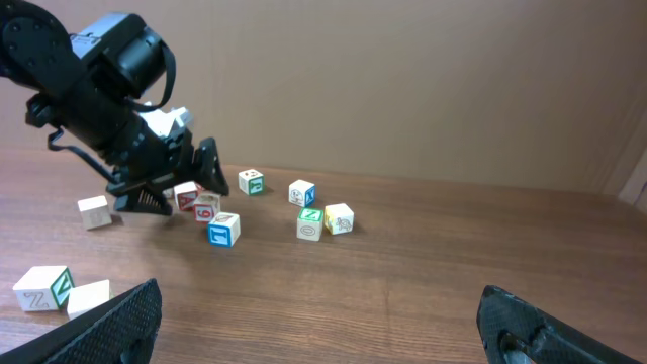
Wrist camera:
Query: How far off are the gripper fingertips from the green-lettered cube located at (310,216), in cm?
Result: Approximately 33.8 cm.
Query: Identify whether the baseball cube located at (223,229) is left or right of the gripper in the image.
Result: Left.
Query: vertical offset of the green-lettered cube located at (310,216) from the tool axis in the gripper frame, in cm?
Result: Down by 15.1 cm.
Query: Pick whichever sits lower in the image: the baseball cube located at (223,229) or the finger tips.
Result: The finger tips.
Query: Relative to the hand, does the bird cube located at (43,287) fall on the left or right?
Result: Left.
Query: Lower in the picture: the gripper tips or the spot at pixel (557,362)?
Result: The spot at pixel (557,362).
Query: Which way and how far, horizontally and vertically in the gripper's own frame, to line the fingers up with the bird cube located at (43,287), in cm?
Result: Left by 25.2 cm; down by 13.9 cm.
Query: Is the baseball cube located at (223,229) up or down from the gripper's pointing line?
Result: Down.
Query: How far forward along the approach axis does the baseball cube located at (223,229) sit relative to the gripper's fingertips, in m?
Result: Approximately 0.270 m.
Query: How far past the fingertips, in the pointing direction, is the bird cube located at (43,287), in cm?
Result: Approximately 15.4 cm.
